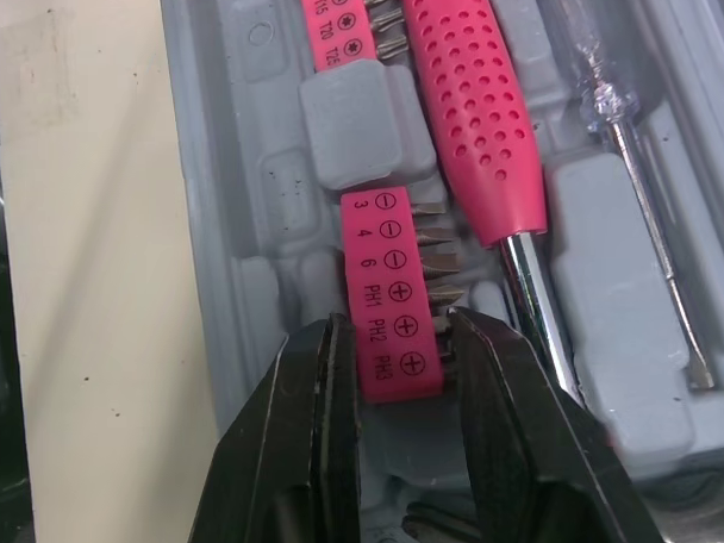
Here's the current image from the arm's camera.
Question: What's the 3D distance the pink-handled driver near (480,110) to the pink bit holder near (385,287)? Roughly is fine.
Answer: 5 cm.

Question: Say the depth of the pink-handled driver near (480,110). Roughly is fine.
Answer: 10 cm.

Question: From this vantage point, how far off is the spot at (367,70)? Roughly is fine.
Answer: 11 cm.

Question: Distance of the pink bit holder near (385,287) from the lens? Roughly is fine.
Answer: 10 cm.

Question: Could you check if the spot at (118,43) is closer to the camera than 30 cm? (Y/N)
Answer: Y.

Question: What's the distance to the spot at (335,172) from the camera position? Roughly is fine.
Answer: 11 cm.

